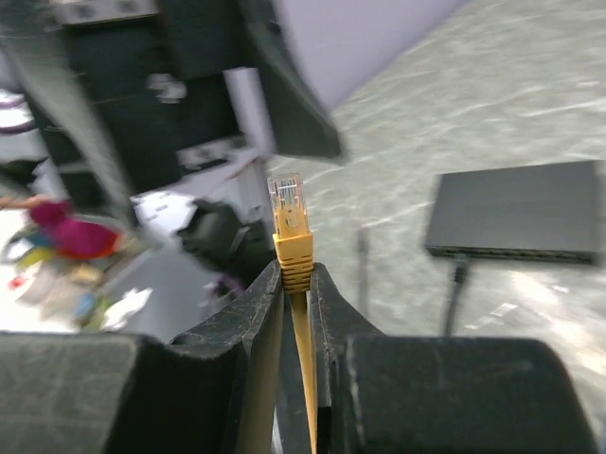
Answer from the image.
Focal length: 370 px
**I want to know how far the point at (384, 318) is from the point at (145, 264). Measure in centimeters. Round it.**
63 centimetres

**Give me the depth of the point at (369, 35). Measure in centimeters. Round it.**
69 centimetres

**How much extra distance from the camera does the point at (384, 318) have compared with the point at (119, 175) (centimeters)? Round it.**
29 centimetres

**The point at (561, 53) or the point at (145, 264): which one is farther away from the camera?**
the point at (145, 264)

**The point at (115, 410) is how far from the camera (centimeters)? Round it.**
3 centimetres

